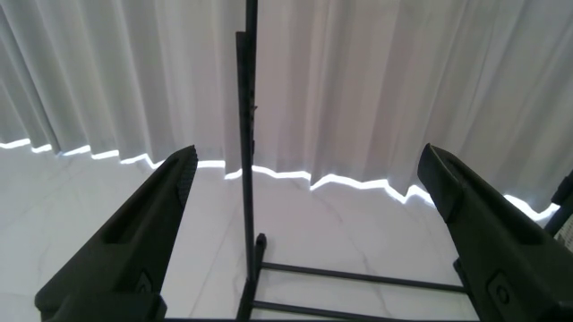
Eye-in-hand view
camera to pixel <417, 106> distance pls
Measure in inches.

46.4 inches.

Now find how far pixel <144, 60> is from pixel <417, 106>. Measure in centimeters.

115.7 centimeters.

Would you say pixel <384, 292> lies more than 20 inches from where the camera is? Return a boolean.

True

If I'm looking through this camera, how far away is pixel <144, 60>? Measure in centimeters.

122.4 centimeters.

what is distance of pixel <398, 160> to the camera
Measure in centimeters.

131.6 centimeters.

